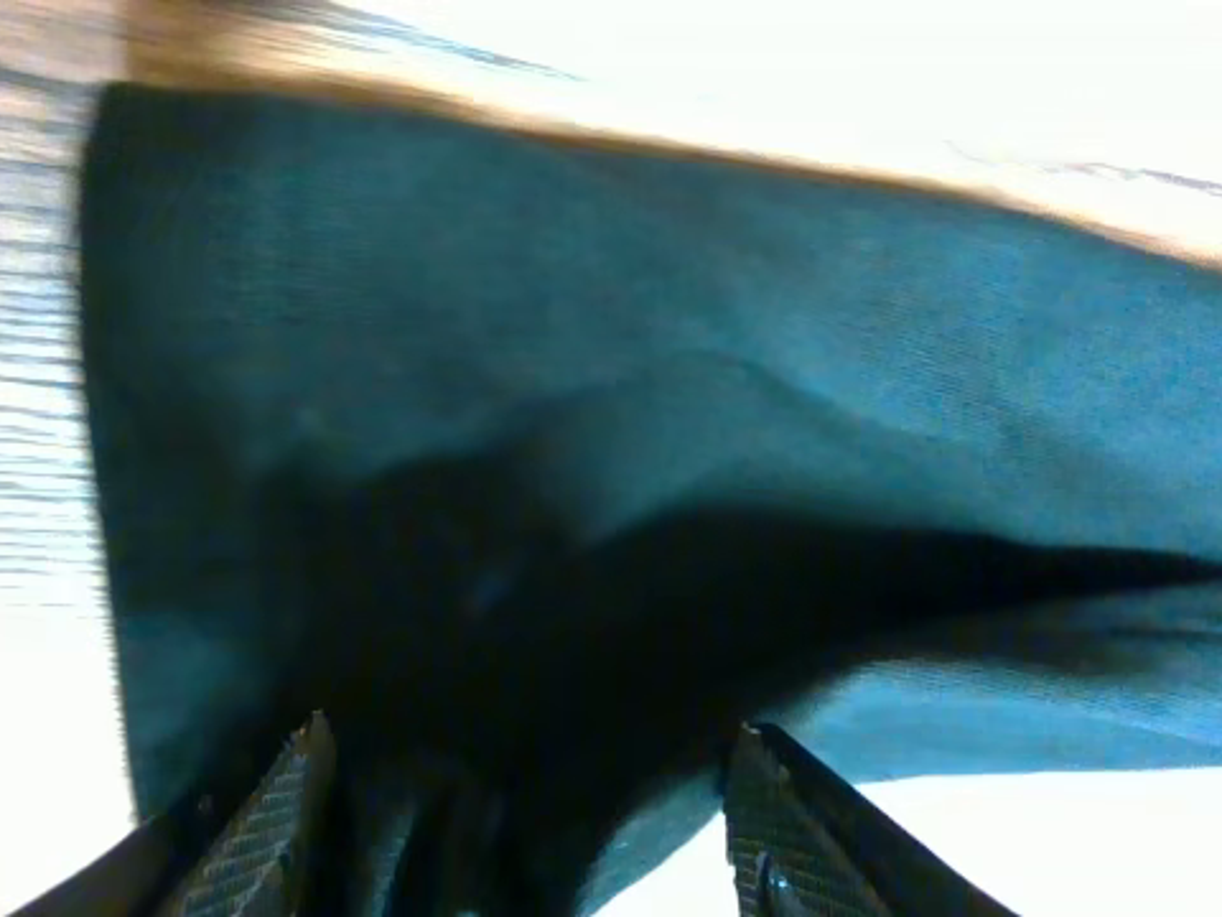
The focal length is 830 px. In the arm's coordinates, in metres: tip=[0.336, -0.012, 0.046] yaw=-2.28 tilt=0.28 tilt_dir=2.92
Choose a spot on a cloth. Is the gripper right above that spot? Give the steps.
Cloth: pixel (622, 449)
Going straight down, the gripper lands at: (490, 465)
Offset right in the image ~ 0.021 m
Offset up in the image ~ 0.001 m
Image right, in the arm's axes = (cos(yaw), sin(yaw)) = (cos(-2.28), sin(-2.28)) = (-0.651, -0.759)
Image up, in the arm's axes = (-sin(yaw), cos(yaw)) = (0.759, -0.651)
Move = offset right * image right + offset up * image up = 0.021 * (-0.651, -0.759) + 0.001 * (0.759, -0.651) = (-0.013, -0.017) m
New position = tip + move = (0.336, -0.012) + (-0.013, -0.017) = (0.323, -0.029) m
Length of the move = sqrt((-0.013)**2 + (-0.017)**2) = 0.021 m
Lined up (within 0.02 m)? 0.021 >= 0.02, so no
